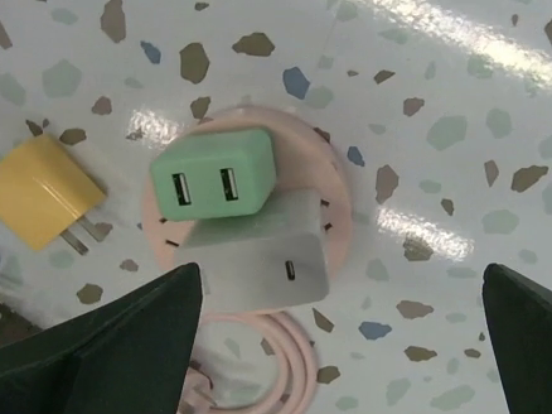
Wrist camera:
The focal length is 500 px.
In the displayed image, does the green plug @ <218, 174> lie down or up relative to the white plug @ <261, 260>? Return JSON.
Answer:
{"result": "up"}
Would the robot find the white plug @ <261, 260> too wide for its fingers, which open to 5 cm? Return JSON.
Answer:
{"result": false}
